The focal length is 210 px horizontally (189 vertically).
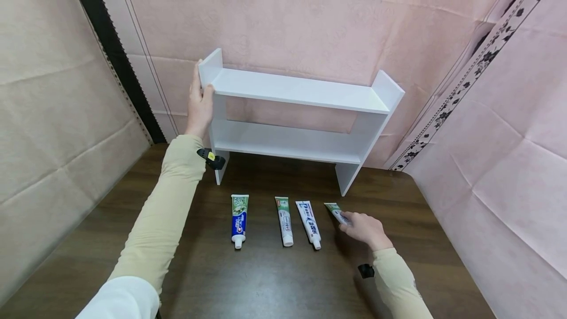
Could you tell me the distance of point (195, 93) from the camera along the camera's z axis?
41.8cm

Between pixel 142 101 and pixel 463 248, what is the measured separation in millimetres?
1041

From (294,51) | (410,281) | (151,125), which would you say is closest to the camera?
(410,281)

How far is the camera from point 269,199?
0.65 m

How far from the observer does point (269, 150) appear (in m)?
0.58

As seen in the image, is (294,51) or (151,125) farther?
(151,125)

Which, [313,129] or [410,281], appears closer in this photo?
[410,281]

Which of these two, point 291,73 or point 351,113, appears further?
point 351,113

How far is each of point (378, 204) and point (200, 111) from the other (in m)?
0.62

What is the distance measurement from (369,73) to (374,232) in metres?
0.44

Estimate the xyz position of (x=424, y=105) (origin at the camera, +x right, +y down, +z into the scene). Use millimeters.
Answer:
(404, -172, 608)

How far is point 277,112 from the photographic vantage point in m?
0.67

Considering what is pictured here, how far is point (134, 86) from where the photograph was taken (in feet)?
2.02

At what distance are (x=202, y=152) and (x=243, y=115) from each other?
321 millimetres

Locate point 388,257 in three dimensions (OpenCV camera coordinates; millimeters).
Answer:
(202, 211, 410)

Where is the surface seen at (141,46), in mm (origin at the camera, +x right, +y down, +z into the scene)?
(-366, -318, 534)

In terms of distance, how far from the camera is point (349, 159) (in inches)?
23.57

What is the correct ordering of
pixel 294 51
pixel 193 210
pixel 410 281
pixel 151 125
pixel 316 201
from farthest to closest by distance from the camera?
1. pixel 151 125
2. pixel 316 201
3. pixel 193 210
4. pixel 294 51
5. pixel 410 281

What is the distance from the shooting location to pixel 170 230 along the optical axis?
32.1cm

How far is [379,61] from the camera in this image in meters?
0.54

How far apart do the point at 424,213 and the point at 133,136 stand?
1.00 meters

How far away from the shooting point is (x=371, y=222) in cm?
48.5

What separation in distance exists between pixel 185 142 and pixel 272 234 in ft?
1.14
